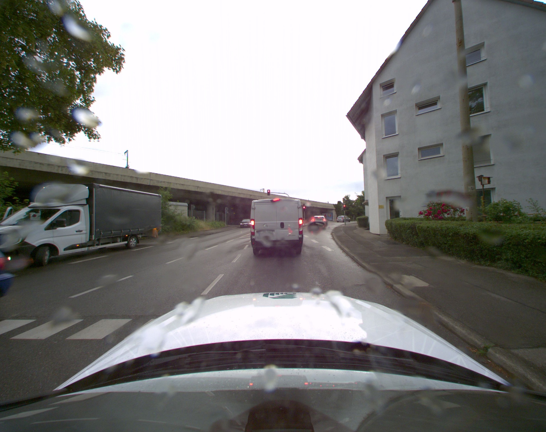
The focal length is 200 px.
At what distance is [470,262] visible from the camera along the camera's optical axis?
210 inches

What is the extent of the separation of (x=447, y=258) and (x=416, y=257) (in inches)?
30.2

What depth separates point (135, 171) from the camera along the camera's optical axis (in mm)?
26427

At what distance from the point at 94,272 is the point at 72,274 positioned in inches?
20.2

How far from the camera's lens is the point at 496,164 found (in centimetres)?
1021

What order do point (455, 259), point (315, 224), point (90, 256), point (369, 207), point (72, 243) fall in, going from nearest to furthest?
1. point (455, 259)
2. point (72, 243)
3. point (90, 256)
4. point (369, 207)
5. point (315, 224)

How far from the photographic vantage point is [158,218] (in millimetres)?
13661

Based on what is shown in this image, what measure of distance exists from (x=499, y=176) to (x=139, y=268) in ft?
53.4

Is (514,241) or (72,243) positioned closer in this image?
(514,241)

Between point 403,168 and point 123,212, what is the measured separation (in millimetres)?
16187

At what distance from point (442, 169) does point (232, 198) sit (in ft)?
115

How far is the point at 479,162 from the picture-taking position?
1071cm

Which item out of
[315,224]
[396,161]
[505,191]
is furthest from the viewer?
[315,224]

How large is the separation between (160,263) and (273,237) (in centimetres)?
410

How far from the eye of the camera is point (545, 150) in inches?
366

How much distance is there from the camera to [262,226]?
7.86 m

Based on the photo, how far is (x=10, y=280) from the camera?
3708 millimetres

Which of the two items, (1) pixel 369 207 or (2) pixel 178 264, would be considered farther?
(1) pixel 369 207

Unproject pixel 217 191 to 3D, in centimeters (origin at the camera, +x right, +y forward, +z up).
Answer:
(-1039, 3580, 398)

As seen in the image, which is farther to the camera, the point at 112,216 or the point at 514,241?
the point at 112,216

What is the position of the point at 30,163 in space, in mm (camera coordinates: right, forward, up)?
(-23743, 19677, 4907)

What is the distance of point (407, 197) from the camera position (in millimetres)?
12446

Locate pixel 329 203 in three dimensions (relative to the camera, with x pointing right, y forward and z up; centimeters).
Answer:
(1784, 6923, 372)
